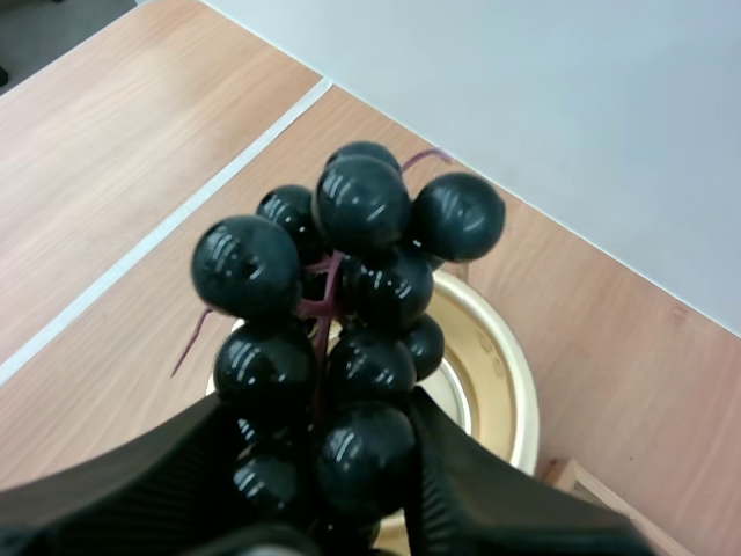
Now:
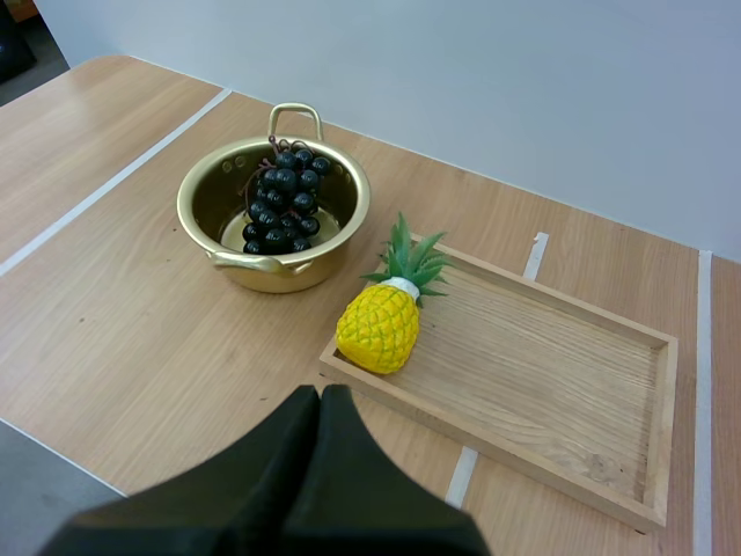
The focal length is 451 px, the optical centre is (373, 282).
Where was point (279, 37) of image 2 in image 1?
[419, 32]
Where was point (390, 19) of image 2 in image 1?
[660, 62]
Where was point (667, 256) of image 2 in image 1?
out of view
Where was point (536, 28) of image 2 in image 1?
out of view
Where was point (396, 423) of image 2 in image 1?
out of view
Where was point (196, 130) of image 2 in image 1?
[271, 156]
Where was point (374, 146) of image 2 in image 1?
[540, 229]
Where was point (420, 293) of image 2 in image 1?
out of view
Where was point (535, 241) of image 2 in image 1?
out of view
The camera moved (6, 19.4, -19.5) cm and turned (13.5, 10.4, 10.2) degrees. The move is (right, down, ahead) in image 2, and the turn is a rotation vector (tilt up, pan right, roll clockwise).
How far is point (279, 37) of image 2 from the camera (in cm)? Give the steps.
Match in image 1: (419, 32)
Lens distortion: small
Without the rotation = (419, 32) rotated by (-13.5, -10.4, -10.2) degrees = (304, 159)
Shift in y = 159 - 37 = 122 px
Pixels from centre = 159 - 282 = -123 px
Depth = (focal length * move down - pixels from centre * move ahead) / shift = (451 * 19.4 - (-123) * (-19.5)) / 122 = (8749.4 - 2398.5) / 122 = 6350.9 / 122 = 52.1 cm
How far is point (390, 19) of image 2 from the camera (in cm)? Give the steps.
Match in image 1: (660, 62)
Lens distortion: small
Without the rotation = (660, 62) rotated by (-13.5, -10.4, -10.2) degrees = (511, 161)
Shift in y = 161 - 19 = 142 px
Pixels from centre = 161 - 282 = -121 px
Depth = (focal length * move down - pixels from centre * move ahead) / shift = (451 * 19.4 - (-121) * (-19.5)) / 142 = (8749.4 - 2359.5) / 142 = 6389.9 / 142 = 45.0 cm
